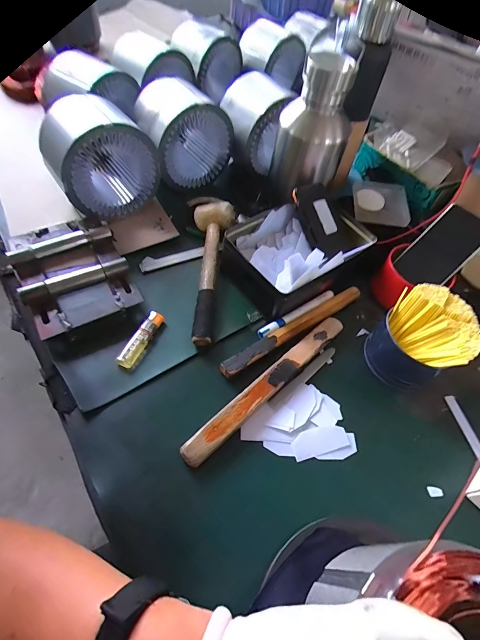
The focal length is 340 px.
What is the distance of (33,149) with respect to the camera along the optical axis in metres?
0.546

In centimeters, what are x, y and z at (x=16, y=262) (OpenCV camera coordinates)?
(-30.4, -7.9, 45.9)

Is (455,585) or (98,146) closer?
(455,585)

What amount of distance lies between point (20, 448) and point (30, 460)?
2.03 inches

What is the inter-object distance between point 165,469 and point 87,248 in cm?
34.4

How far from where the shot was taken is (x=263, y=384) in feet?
1.381

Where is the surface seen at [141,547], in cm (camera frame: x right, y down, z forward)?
(-10.0, 23.1, 34.3)

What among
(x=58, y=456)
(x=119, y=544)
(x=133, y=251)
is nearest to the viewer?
(x=119, y=544)

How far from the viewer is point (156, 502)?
353mm

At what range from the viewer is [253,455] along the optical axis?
392 mm

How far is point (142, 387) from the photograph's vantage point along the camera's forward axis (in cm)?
41.9

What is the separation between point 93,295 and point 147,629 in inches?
14.27

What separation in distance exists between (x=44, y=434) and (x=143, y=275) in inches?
34.98

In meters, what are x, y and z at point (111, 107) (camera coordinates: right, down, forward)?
(-0.214, -0.352, 0.560)

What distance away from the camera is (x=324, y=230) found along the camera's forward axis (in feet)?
1.798

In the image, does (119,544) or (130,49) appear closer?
(119,544)

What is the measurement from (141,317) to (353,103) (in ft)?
1.718

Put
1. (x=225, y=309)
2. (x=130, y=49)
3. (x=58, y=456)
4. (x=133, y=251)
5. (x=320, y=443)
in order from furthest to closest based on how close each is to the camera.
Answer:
(x=58, y=456)
(x=130, y=49)
(x=133, y=251)
(x=225, y=309)
(x=320, y=443)

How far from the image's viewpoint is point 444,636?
6.52 inches

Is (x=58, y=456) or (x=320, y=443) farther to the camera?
(x=58, y=456)

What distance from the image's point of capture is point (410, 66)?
1.960ft

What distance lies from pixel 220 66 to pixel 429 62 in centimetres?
44.7

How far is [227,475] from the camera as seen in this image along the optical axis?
0.379 metres
